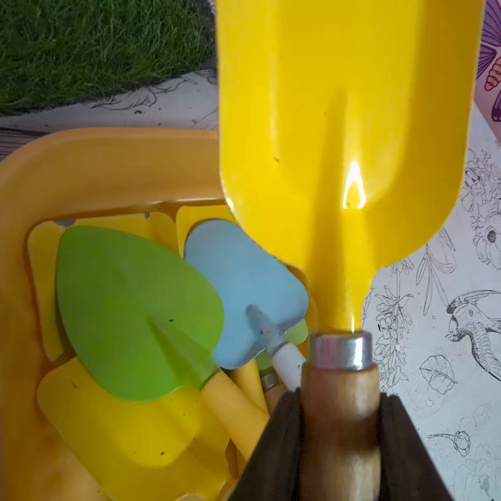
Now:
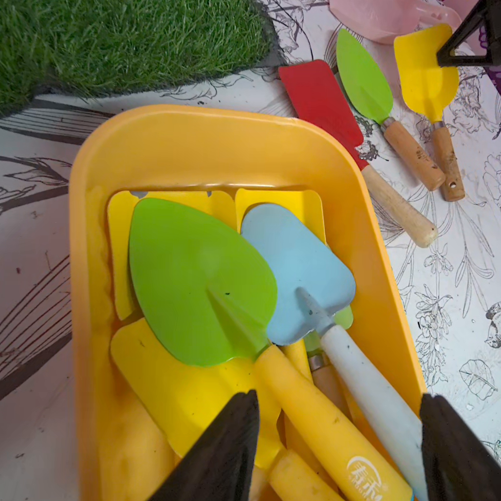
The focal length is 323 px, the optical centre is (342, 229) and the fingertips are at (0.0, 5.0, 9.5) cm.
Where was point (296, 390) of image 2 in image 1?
[242, 415]
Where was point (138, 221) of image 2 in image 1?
[65, 253]
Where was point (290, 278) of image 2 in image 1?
[239, 298]
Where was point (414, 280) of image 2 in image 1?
[374, 283]
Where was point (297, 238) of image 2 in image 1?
[246, 254]
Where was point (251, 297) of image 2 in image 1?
[195, 322]
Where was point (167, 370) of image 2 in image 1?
[104, 410]
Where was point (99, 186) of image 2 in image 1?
[13, 220]
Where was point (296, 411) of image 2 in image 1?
[242, 437]
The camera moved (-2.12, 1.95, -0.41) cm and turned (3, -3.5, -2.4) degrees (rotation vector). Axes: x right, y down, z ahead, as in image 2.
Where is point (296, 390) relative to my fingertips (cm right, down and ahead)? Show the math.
In image 1: (242, 415)
Lens distortion: small
With the camera's turn undone = (242, 415) rotated by (-3, 3.5, 2.4) degrees = (252, 431)
Parallax in x = 252 − 296 = -44 px
Pixels from centre = 252 − 342 = -90 px
Depth = (focal length × move right − pixels from centre × move ahead) / parallax = (323 × (-2.12) − (-90) × (-0.41)) / (-44) = (-684.76 − 36.9) / (-44) = -721.66 / (-44) = 16.4 cm
Right of the camera ≈ -2.3 cm
Down from the camera ≈ 7.7 cm
Offset = (right, down, depth) − fingertips = (-2.3, 7.7, 16.4) − (0.0, 5.0, 9.5) = (-2.3, 2.7, 6.9) cm
If I closed now, would that point be between the fingertips? no
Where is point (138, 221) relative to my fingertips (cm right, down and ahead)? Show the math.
In image 1: (65, 253)
Lens distortion: small
With the camera's turn undone = (65, 253) rotated by (-3, 3.5, 2.4) degrees = (95, 258)
Parallax in x = 95 − 138 = -43 px
Pixels from centre = 95 − 342 = -247 px
Depth = (focal length × move right − pixels from centre × move ahead) / parallax = (323 × (-2.12) − (-247) × (-0.41)) / (-43) = (-684.76 − 101.27) / (-43) = -786.03 / (-43) = 18.3 cm
Right of the camera = (x − centre x) × depth / focal length = (138 − 342) × 18.3 / 323 = -11.6 cm
Down from the camera = (y − centre y) × depth / focal length = (221 − 229) × 18.3 / 323 = -0.5 cm
Offset = (right, down, depth) − fingertips = (-11.6, -0.5, 18.3) − (0.0, 5.0, 9.5) = (-11.6, -5.5, 8.8) cm
If I closed now, would that point be between the fingertips? no
